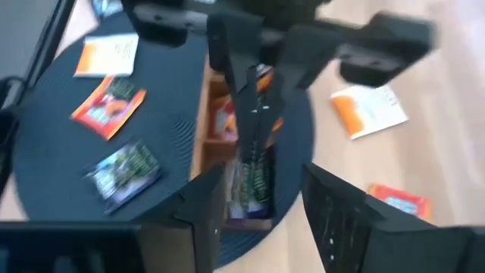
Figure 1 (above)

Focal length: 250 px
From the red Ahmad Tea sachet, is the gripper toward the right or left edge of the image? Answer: right
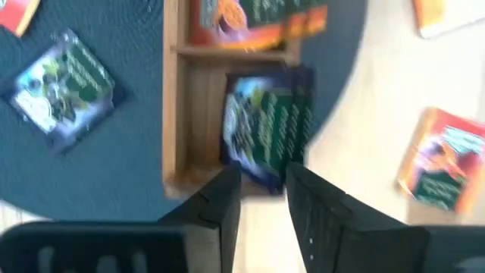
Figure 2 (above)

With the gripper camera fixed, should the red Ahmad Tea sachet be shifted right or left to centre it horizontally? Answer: left
